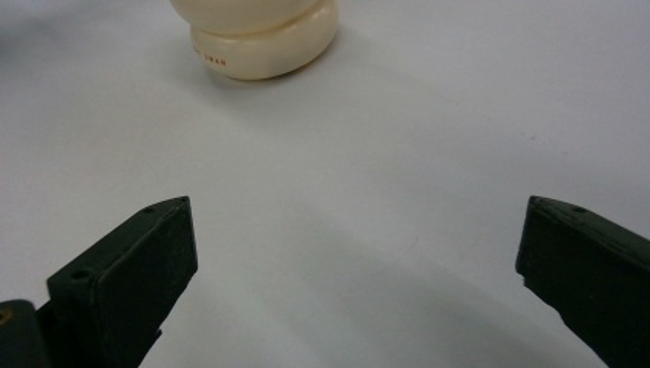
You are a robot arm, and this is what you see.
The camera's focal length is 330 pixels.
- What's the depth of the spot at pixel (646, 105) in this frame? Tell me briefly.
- Around 16.1 cm.
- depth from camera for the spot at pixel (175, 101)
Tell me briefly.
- 22.1 cm, roughly.
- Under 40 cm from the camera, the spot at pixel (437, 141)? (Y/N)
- Y
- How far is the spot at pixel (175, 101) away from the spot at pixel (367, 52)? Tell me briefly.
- Estimated: 13.2 cm.
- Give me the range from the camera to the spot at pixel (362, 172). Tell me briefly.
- It's 16.3 cm away.
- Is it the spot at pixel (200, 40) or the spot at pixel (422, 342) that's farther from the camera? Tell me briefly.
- The spot at pixel (200, 40) is further away.
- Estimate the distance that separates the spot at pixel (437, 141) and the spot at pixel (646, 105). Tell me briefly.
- The distance is about 10.1 cm.
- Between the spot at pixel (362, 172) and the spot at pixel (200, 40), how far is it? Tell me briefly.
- It's about 13.4 cm.
